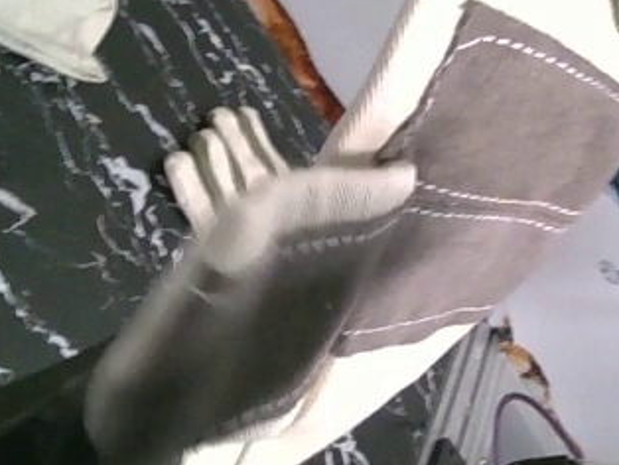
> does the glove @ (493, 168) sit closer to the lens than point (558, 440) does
yes
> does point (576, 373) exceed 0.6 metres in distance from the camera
yes
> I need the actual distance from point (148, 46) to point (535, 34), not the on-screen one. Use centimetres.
50.4 centimetres
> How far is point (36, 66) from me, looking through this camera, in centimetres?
51.6 centimetres
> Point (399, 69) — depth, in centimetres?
11.7 centimetres
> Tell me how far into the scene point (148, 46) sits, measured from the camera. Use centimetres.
60.4 centimetres
